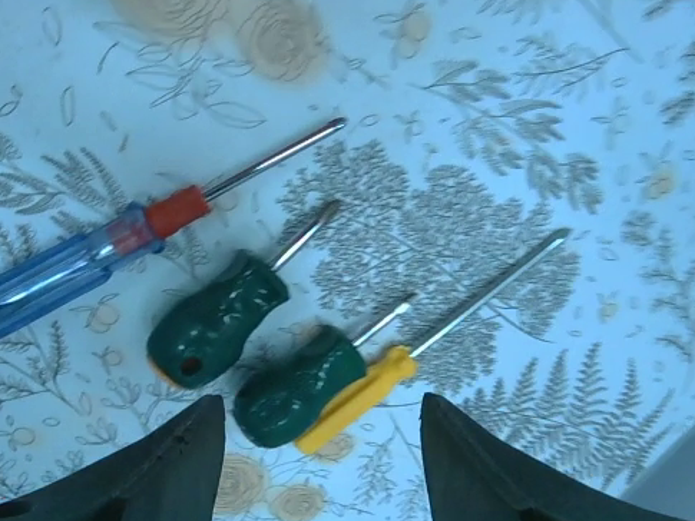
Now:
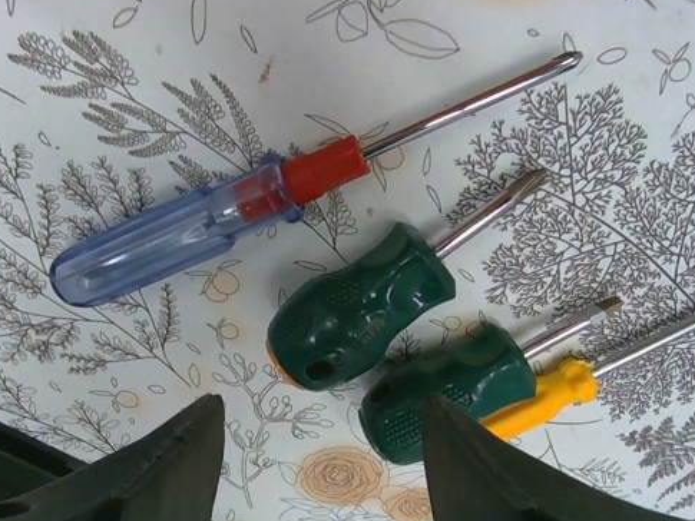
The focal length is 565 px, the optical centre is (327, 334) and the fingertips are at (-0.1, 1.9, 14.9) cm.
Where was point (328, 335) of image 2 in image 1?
[194, 339]
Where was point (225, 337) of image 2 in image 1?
[110, 363]
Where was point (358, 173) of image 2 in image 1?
[204, 211]
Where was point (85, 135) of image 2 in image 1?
out of view
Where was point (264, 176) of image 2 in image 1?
[130, 219]
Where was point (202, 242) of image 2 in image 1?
[84, 275]
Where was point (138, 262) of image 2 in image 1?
[28, 298]
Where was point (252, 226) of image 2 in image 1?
[125, 258]
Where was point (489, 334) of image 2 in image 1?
[326, 332]
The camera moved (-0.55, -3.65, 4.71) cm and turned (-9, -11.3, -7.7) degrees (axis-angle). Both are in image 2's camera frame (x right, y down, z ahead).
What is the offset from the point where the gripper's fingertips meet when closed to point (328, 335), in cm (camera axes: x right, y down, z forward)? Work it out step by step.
Same point in image 1: (194, 339)
Lens distortion: small
Corrected for the turn = (194, 339) rotated by (9, 11.3, 7.7) degrees = (313, 240)
Shift in y = 240 - 335 = -95 px
Pixels from centre = 240 - 334 = -94 px
Depth = (focal length * move down - pixels from centre * move ahead) / shift = (565 * (-3.65) - (-94) * 4.71) / (-95) = (-2062.25 - (-442.74)) / (-95) = -1619.51 / (-95) = 17.0 cm
Right of the camera = (x - centre x) * depth / focal length = (328 - 327) * 17.0 / 565 = 0.0 cm
Down from the camera = (y - centre y) * depth / focal length = (335 - 334) * 17.0 / 565 = 0.0 cm
From the fingertips = (right, down, depth) - fingertips = (0.0, 0.0, 17.0) - (-0.1, 1.9, 14.9) = (0.1, -1.9, 2.1) cm
Between the fingers? no
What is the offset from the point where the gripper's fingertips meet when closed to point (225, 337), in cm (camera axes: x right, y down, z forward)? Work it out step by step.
Same point in image 1: (110, 363)
Lens distortion: small
Corrected for the turn = (110, 363) rotated by (9, 11.3, 7.7) degrees = (233, 254)
Shift in y = 254 - 337 = -83 px
Pixels from centre = 254 - 334 = -80 px
Depth = (focal length * move down - pixels from centre * move ahead) / shift = (565 * (-3.65) - (-80) * 4.71) / (-83) = (-2062.25 - (-376.8)) / (-83) = -1685.45 / (-83) = 20.3 cm
Right of the camera = (x - centre x) * depth / focal length = (225 - 327) * 20.3 / 565 = -3.7 cm
Down from the camera = (y - centre y) * depth / focal length = (337 - 334) * 20.3 / 565 = 0.1 cm
From the fingertips = (right, down, depth) - fingertips = (-3.7, 0.1, 20.3) - (-0.1, 1.9, 14.9) = (-3.6, -1.8, 5.4) cm
Between the fingers? no
